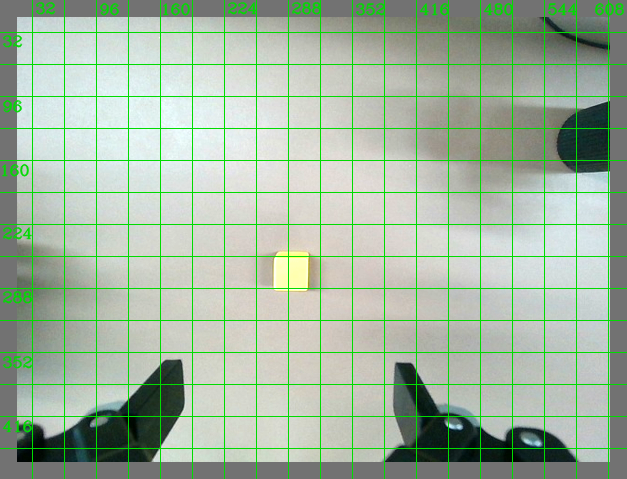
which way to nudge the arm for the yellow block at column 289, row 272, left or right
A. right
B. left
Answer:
B
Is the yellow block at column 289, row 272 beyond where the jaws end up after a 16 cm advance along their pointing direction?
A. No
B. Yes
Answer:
B
